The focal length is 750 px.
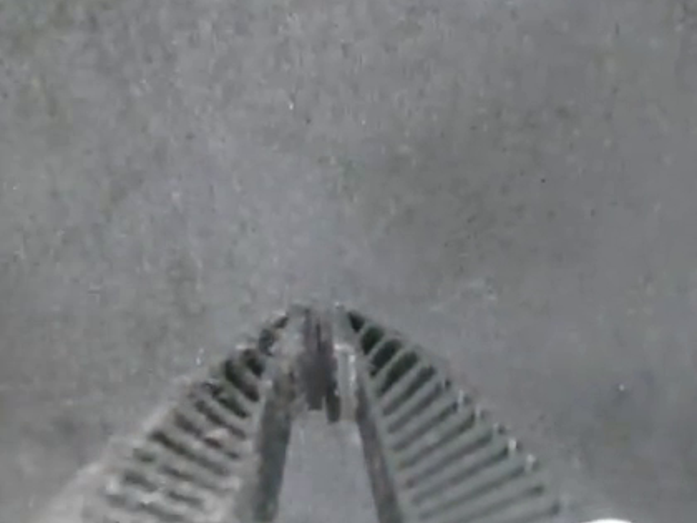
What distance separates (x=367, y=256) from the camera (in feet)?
0.54

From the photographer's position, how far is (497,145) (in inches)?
6.38

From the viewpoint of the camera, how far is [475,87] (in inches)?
6.32

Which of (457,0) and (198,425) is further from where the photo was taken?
(457,0)

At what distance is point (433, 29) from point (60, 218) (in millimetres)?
90

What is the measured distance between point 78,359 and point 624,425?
123 mm

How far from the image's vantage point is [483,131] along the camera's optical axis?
0.16 meters

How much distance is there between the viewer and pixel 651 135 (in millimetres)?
161

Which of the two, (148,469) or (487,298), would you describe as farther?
(487,298)

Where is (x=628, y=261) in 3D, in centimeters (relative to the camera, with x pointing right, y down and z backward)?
(6.3, 0.0, -16.5)

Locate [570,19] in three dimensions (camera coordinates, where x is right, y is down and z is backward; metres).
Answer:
(0.048, -0.053, -0.158)

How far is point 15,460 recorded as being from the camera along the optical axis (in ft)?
0.56

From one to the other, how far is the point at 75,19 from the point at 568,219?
0.373 ft

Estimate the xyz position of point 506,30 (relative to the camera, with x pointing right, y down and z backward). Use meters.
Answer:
(0.034, -0.050, -0.159)

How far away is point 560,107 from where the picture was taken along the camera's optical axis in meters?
0.16

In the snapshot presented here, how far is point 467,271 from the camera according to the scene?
16.5 centimetres

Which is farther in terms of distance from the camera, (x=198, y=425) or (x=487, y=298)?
(x=487, y=298)

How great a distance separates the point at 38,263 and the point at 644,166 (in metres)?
0.13

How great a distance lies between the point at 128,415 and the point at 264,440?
0.08 meters

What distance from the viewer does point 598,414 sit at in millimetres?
169

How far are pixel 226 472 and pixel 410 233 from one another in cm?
8.4
